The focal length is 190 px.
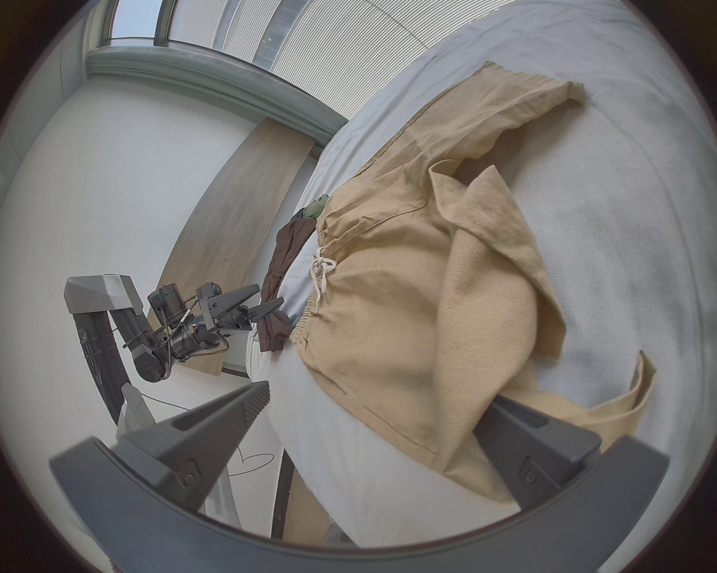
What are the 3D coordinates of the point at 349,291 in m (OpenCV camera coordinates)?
(-0.012, 0.005, 0.264)

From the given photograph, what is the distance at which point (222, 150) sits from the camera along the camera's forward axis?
84.5 centimetres

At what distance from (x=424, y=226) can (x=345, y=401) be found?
0.203m

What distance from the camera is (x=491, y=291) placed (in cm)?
7.6

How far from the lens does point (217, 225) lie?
786mm

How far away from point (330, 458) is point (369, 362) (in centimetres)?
13.5

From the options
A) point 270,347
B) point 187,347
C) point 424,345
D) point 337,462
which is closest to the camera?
point 424,345

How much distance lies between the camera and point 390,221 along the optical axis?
0.225 meters

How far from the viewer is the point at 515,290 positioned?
73 millimetres

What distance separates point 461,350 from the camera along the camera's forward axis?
74 millimetres

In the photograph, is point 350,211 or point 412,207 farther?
point 350,211

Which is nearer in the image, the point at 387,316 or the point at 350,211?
the point at 387,316

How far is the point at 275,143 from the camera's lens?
3.210 feet

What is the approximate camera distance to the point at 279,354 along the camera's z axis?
42.6 centimetres

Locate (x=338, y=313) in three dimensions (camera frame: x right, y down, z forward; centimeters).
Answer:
(-2.8, 3.6, 26.3)

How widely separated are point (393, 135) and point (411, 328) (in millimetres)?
396

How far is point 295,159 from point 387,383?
130.6 cm

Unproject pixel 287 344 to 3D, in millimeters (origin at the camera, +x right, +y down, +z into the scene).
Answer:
(-156, 125, 404)

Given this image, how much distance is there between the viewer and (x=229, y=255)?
2.632 feet

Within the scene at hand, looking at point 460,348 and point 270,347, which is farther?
point 270,347

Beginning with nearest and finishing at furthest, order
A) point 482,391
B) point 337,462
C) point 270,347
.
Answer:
point 482,391 → point 337,462 → point 270,347

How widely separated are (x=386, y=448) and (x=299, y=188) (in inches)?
48.83

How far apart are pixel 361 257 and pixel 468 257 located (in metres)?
0.191
